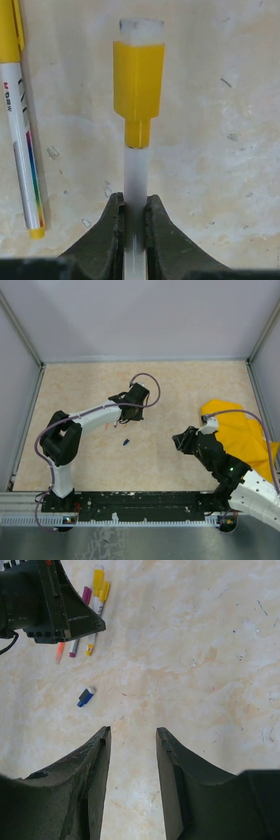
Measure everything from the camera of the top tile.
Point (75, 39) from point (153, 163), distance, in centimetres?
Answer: 8 centimeters.
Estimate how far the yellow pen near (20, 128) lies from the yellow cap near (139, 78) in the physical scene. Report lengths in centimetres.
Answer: 10 centimeters.
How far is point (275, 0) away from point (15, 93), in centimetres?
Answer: 15 centimeters.
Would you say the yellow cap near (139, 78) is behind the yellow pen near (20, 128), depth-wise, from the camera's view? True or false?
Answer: False.
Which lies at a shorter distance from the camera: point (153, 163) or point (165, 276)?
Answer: Point (165, 276).
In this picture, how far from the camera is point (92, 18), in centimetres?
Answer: 17 centimeters.
